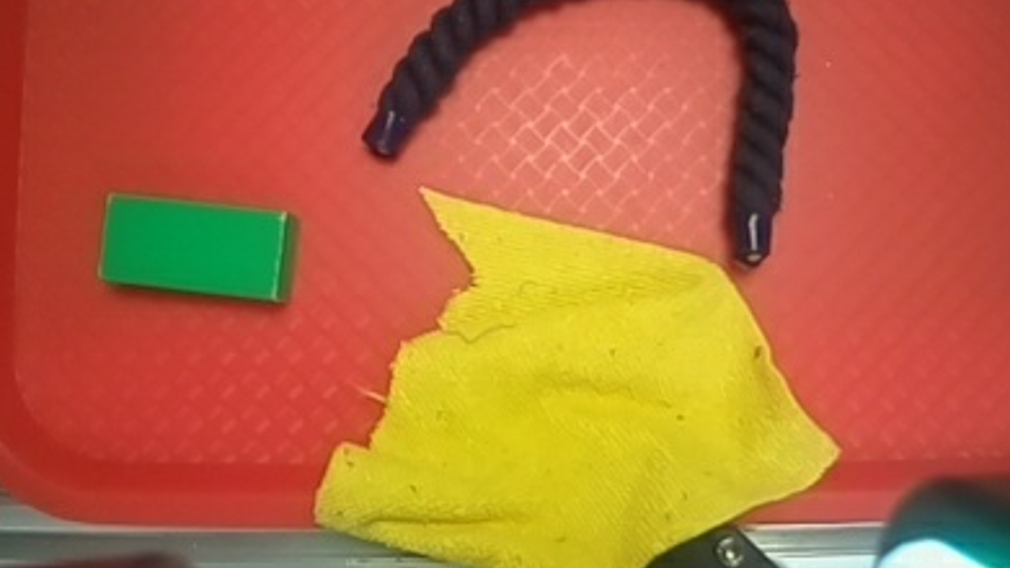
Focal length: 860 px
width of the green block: 28 mm
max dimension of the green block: 61 mm
